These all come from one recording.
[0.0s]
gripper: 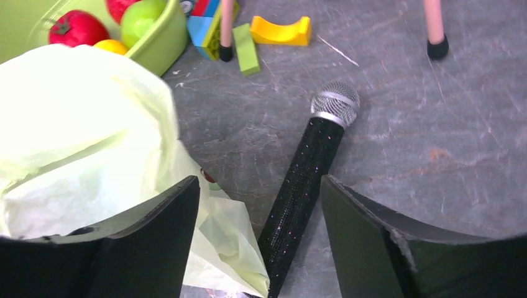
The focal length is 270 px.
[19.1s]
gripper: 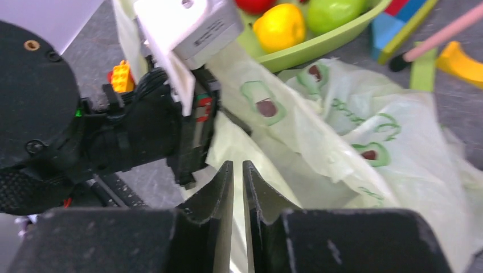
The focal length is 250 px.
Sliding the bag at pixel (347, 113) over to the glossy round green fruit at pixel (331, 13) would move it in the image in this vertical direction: up.
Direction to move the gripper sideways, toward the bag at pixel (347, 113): right.
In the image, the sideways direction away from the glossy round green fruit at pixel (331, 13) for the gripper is left.
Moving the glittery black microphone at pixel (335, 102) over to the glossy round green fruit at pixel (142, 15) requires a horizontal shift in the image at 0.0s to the left.
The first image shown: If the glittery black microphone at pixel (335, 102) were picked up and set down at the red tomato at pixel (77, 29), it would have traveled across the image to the left.
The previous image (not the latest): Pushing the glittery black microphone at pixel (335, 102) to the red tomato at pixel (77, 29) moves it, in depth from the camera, farther
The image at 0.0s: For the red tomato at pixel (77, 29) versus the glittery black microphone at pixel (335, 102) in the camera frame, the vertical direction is up.
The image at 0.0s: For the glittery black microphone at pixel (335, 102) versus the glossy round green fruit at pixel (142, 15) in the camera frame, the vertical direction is down.
